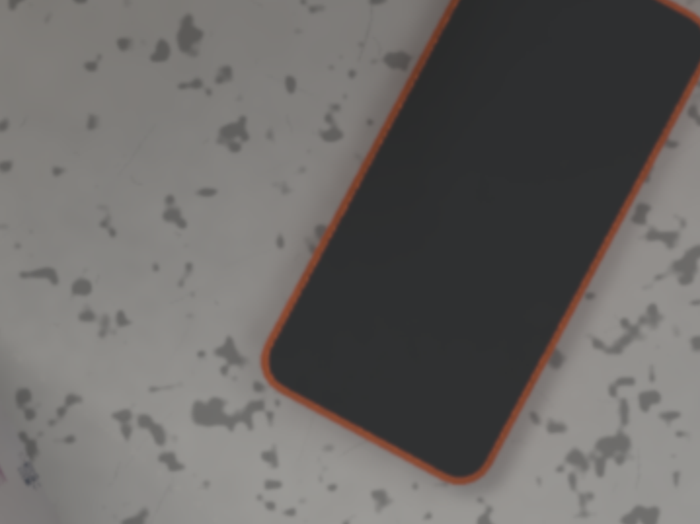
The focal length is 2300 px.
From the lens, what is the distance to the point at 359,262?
61.8cm

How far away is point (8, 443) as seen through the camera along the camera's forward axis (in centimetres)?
60.4

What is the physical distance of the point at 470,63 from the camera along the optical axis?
61.8cm

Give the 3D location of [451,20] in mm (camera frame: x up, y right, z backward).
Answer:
(65, 27, -618)

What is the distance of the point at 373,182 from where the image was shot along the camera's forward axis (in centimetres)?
61.8

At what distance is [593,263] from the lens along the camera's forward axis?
2.028ft

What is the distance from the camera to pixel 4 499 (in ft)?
1.837

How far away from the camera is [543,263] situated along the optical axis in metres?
0.618

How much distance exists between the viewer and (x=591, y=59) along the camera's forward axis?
0.618 metres

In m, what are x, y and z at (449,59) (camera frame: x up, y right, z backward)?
(0.054, 0.027, -0.618)

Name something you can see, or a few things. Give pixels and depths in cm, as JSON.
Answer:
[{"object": "phone", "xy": [486, 203], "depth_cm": 61.8}]
